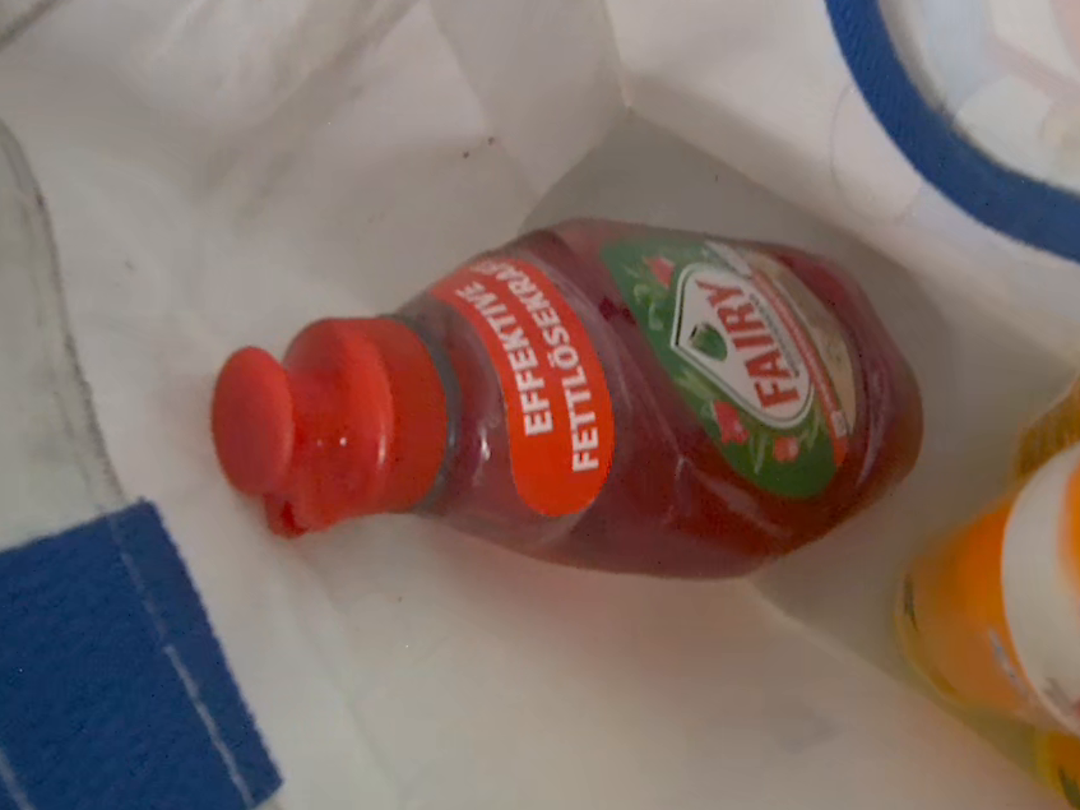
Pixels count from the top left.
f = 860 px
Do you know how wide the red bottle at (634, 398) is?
75 mm
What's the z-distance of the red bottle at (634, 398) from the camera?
185 mm
